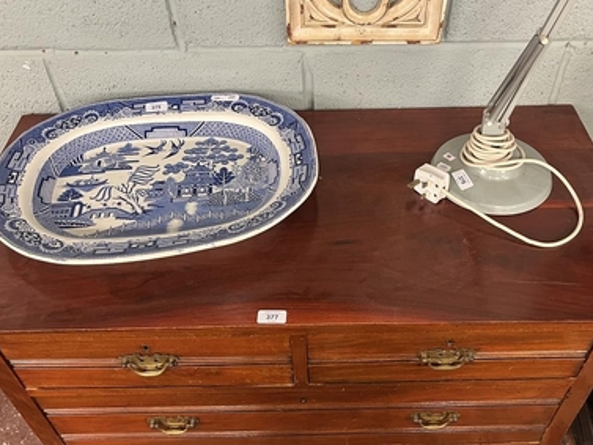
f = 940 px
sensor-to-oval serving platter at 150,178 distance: 1.52 m.
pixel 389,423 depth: 1.53 m.
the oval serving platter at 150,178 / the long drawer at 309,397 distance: 0.43 m.
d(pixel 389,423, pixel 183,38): 0.72 m.
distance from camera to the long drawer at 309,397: 1.47 m.
